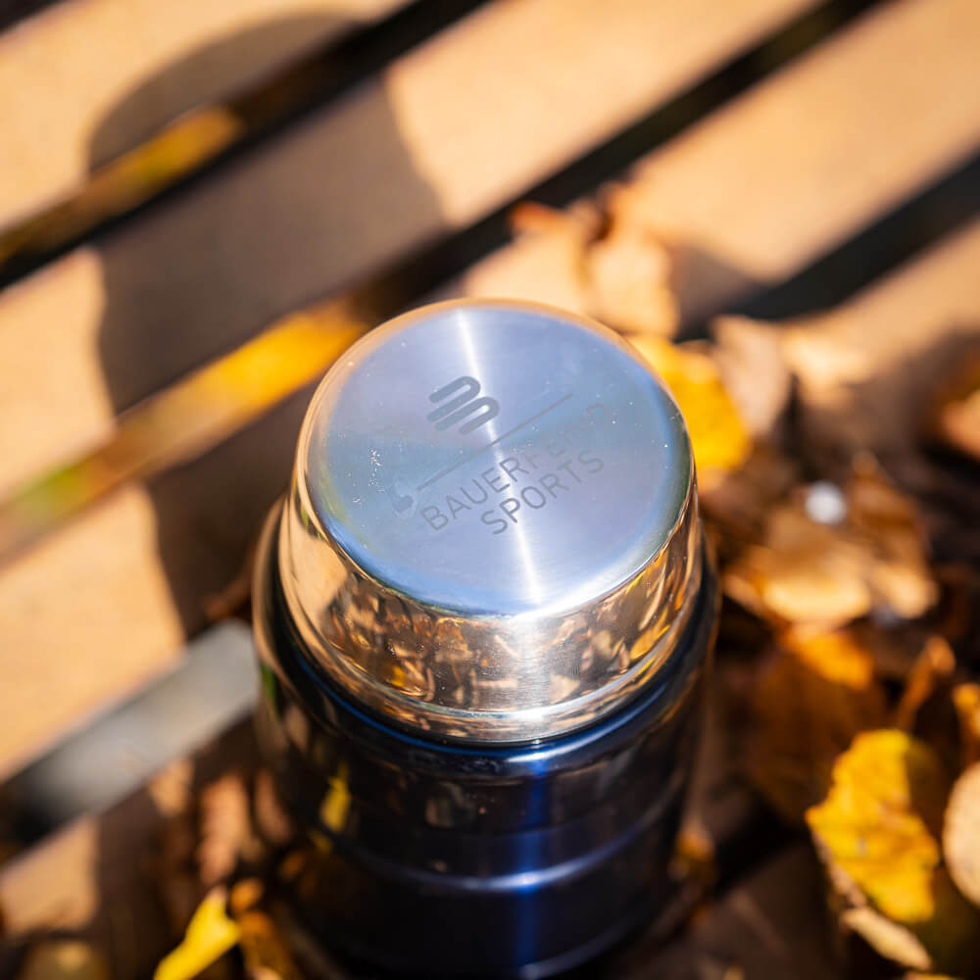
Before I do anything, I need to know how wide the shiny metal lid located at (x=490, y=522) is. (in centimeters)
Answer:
around 8.7cm
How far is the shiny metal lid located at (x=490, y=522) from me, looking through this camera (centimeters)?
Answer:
around 34.0cm
